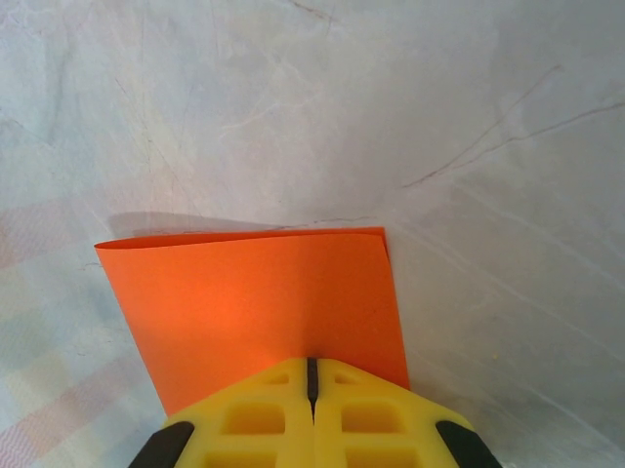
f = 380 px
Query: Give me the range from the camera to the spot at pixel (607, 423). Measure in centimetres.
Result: 6.1 centimeters
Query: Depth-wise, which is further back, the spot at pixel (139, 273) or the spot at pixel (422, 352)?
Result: the spot at pixel (139, 273)
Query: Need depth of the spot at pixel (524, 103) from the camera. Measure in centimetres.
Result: 5.2 centimeters
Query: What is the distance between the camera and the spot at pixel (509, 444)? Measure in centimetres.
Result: 7.2 centimeters
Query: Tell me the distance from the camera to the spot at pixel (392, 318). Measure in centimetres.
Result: 7.6 centimeters
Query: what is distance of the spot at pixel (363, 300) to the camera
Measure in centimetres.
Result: 7.8 centimeters
